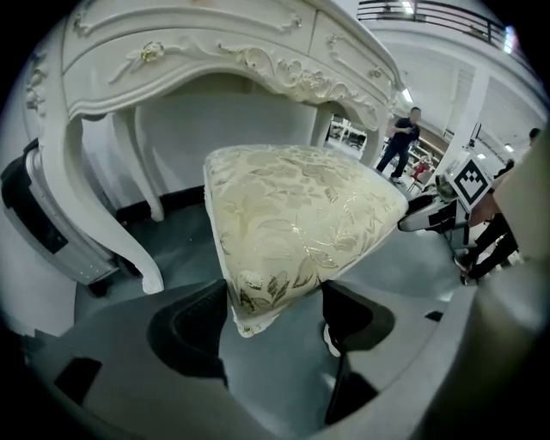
In camera coordinates, the point at (157, 229) has a depth of 51.4 centimetres.
In this image, the depth of the point at (272, 108) is roughly 53.0 centimetres.
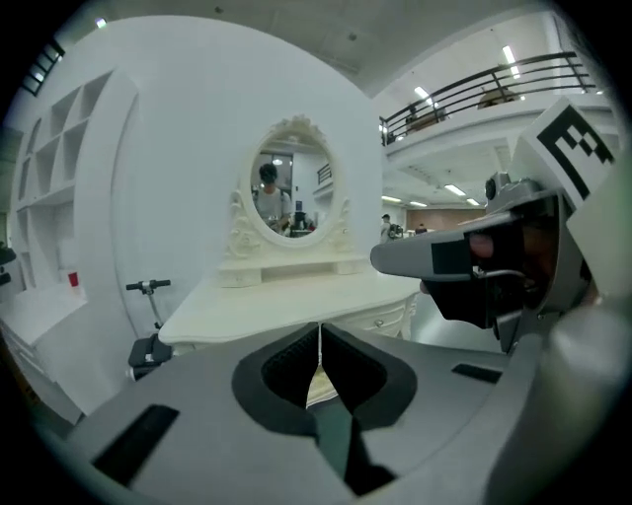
In camera coordinates, the point at (392, 130) has a depth of 274.5 centimetres.
In this image, the depth of the point at (393, 313) is roughly 53.8 centimetres.
